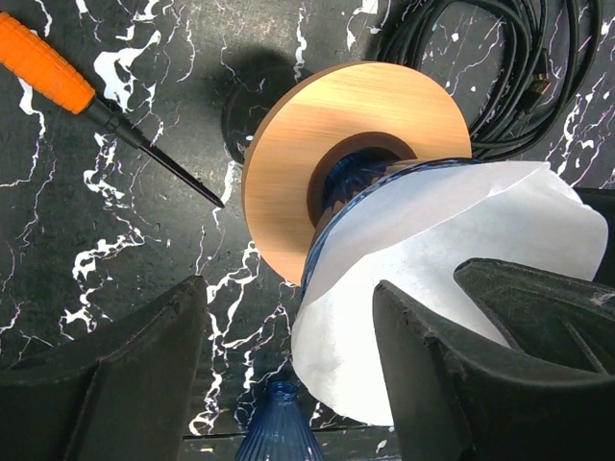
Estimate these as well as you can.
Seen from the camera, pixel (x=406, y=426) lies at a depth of 4.2 inches.
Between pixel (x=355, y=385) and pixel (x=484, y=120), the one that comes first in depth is pixel (x=355, y=385).
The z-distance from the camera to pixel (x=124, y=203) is 12.4 inches.
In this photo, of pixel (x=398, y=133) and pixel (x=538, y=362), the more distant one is pixel (x=398, y=133).
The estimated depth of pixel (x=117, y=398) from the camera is 3.0 inches.
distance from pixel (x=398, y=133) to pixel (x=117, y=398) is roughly 6.5 inches
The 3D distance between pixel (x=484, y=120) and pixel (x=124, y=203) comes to 12.4 inches.
